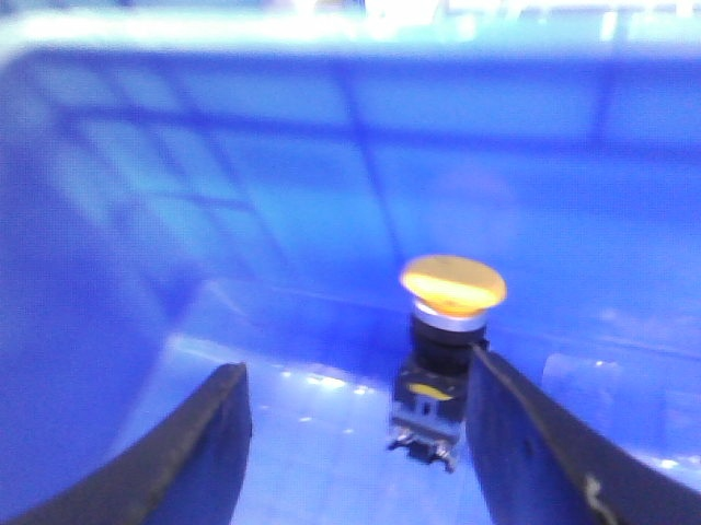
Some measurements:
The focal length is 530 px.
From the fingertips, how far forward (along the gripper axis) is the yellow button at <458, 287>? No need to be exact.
8 centimeters
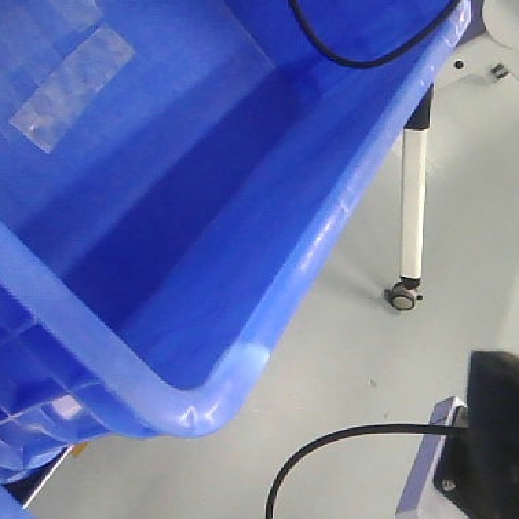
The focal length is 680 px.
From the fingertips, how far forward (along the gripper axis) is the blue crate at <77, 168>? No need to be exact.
33 centimeters
